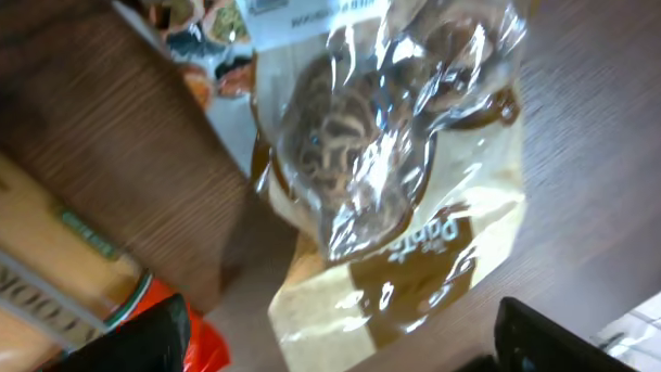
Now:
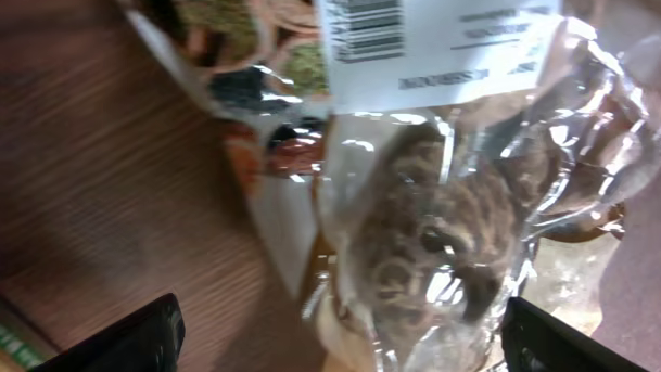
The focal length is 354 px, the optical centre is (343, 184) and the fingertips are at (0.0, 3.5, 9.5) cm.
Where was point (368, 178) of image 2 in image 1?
[292, 94]
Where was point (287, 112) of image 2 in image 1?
[223, 53]
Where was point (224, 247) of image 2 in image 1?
[211, 163]
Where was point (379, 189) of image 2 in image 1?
[302, 101]
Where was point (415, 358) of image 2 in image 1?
[341, 216]
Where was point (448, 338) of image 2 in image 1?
[365, 201]
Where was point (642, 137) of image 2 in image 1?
[490, 39]
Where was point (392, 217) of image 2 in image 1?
[310, 120]
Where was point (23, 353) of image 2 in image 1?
[94, 238]
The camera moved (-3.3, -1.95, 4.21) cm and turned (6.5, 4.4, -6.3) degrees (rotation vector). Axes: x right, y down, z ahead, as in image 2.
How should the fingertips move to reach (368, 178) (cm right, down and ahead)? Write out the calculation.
Match in image 1: (292, 94)
Lens distortion: small
Corrected for the turn = (292, 94) rotated by (-6.5, -4.4, 6.3) degrees = (273, 128)
Disparity in x = 273 − 368 = -95 px
Pixels from centre = 273 − 343 = -70 px
Depth = (focal length × move right − pixels from centre × move ahead) ÷ disparity = (354 × (-3.3) − (-70) × 4.21) ÷ (-95) = (-1168.2 − (-294.7)) ÷ (-95) = -873.5 ÷ (-95) = 9.2 cm
Right of the camera = (x − centre x) × depth ÷ focal length = (368 − 343) × 9.2 ÷ 354 = 0.6 cm
Down from the camera = (y − centre y) × depth ÷ focal length = (178 − 184) × 9.2 ÷ 354 = -0.2 cm
Offset = (right, down, depth) − fingertips = (0.6, -0.2, 9.2) − (0.0, 3.5, 9.5) = (0.6, -3.7, -0.3) cm
Between the fingers? no
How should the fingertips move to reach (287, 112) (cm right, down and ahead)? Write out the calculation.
Match in image 1: (223, 53)
Lens distortion: small
Corrected for the turn = (223, 53) rotated by (-6.5, -4.4, 6.3) degrees = (210, 80)
Disparity in x = 210 − 287 = -77 px
Pixels from centre = 210 − 343 = -133 px
Depth = (focal length × move right − pixels from centre × move ahead) ÷ disparity = (354 × (-3.3) − (-133) × 4.21) ÷ (-77) = (-1168.2 − (-559.93)) ÷ (-77) = -608.27 ÷ (-77) = 7.9 cm
Right of the camera = (x − centre x) × depth ÷ focal length = (287 − 343) × 7.9 ÷ 354 = -1.2 cm
Down from the camera = (y − centre y) × depth ÷ focal length = (112 − 184) × 7.9 ÷ 354 = -1.6 cm
Offset = (right, down, depth) − fingertips = (-1.2, -1.6, 7.9) − (0.0, 3.5, 9.5) = (-1.2, -5.1, -1.6) cm
Between the fingers? no
